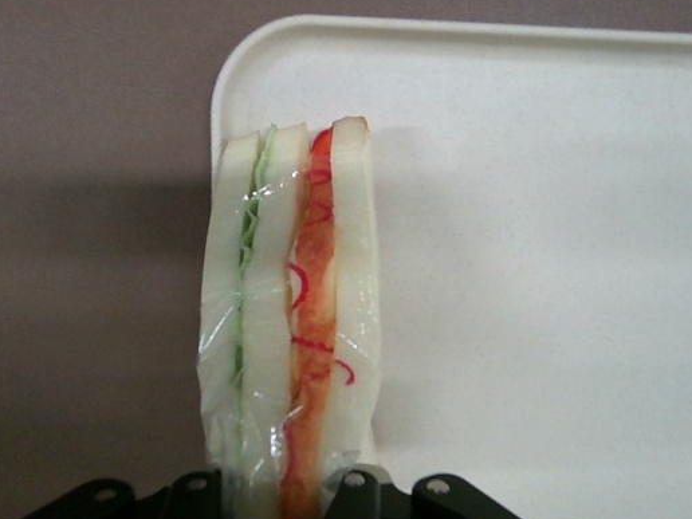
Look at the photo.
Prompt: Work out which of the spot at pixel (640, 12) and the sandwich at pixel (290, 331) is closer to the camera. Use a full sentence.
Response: Comparing how far the spot at pixel (640, 12) and the sandwich at pixel (290, 331) are from the camera, the nearer is the sandwich at pixel (290, 331).

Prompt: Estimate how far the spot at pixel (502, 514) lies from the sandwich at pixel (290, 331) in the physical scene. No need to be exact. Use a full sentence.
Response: The sandwich at pixel (290, 331) and the spot at pixel (502, 514) sit about 6 centimetres from each other.

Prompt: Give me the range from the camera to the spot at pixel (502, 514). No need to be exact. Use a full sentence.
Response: The z-distance from the camera to the spot at pixel (502, 514) is 10 centimetres.

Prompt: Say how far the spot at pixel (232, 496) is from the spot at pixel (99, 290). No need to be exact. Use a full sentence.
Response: The distance from the spot at pixel (232, 496) to the spot at pixel (99, 290) is 12 centimetres.

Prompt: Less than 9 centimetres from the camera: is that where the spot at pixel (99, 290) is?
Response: No

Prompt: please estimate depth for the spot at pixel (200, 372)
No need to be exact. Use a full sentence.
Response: The distance from the camera to the spot at pixel (200, 372) comes out to 13 centimetres.

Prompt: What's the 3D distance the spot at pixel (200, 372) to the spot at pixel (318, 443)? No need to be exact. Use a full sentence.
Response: From the spot at pixel (200, 372) to the spot at pixel (318, 443) it is 3 centimetres.

